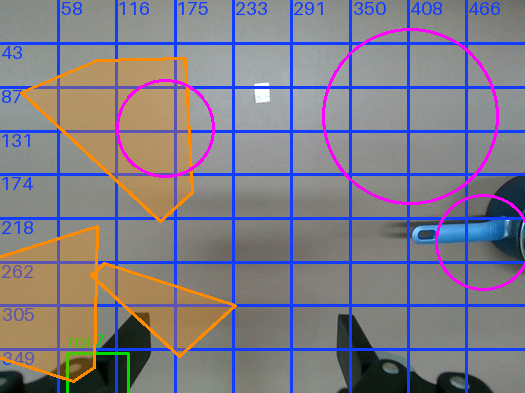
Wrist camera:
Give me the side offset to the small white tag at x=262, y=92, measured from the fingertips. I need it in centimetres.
0.6 cm right, roughly.

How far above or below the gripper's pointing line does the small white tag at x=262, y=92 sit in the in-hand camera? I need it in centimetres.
Shift 20.6 cm up to line up.

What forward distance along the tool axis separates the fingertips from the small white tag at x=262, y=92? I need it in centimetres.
The small white tag at x=262, y=92: 37.7 cm.

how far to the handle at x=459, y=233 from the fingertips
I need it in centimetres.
44.7 cm away.

